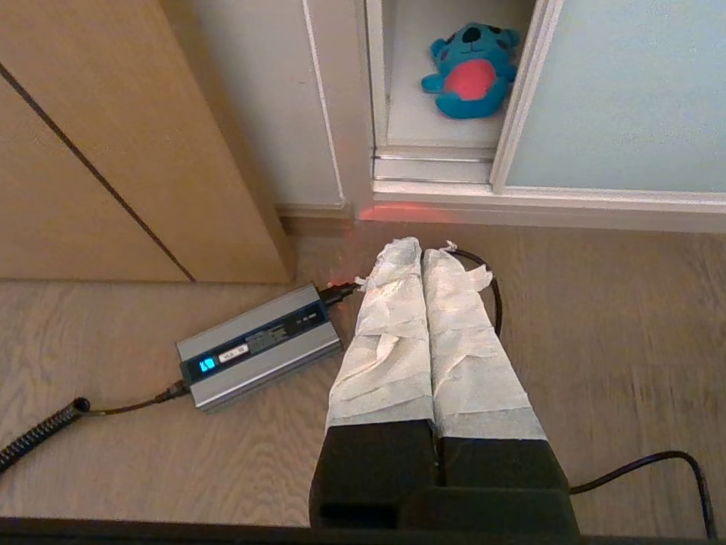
pixel (x=289, y=354) depth estimate ... 710 mm.
camera range to pixel (x=625, y=194) ... 773 mm.
pixel (x=311, y=443) camera range ... 704 mm.
lens-to-pixel (x=92, y=232) distance ... 664 mm.
pixel (x=92, y=232) / pixel (x=289, y=354) distance ... 312 mm.
